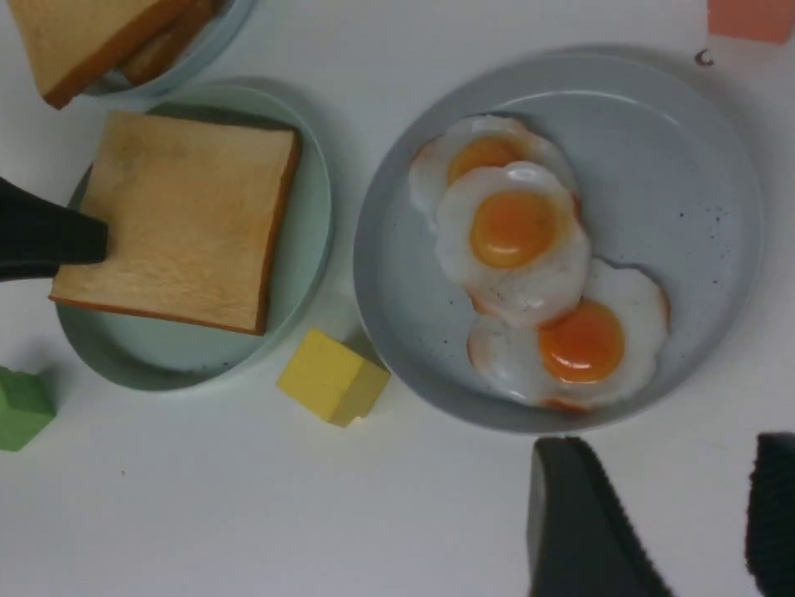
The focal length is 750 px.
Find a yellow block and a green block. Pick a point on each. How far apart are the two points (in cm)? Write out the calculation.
Yellow block: at (330, 377), depth: about 35.0 cm
Green block: at (2, 407), depth: about 42.5 cm
Offset across the image: about 19.0 cm
Depth offset = 42.5 - 35.0 = 7.5 cm
Total distance = sqrt(offset across the image^2 + depth offset^2) = sqrt(19.0^2 + 7.5^2) = 20.4 cm
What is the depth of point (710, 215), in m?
0.336
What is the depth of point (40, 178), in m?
0.516
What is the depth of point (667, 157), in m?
0.350
